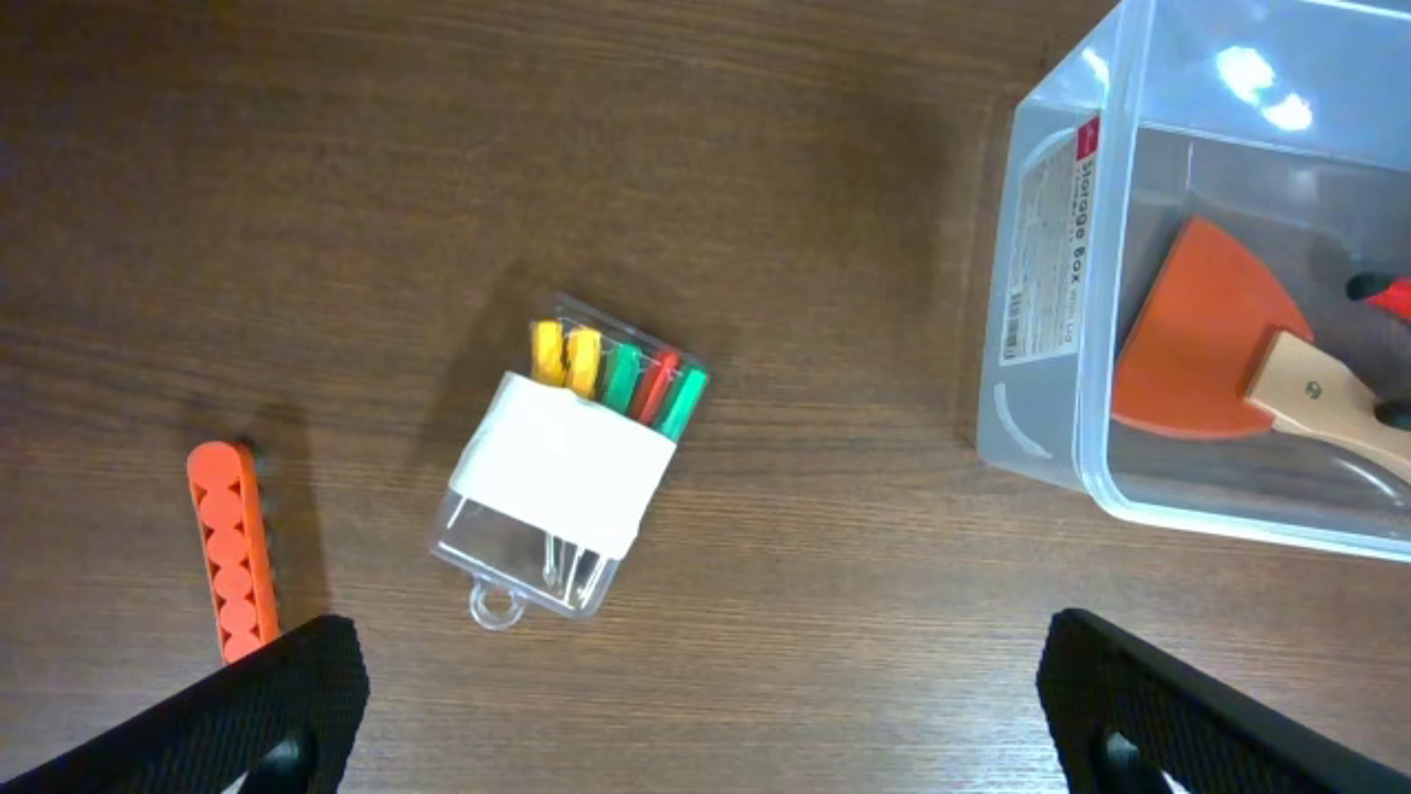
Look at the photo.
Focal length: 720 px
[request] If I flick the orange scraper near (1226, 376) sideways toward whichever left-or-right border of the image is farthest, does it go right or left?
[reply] left
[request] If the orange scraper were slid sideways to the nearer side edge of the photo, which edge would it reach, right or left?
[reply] right
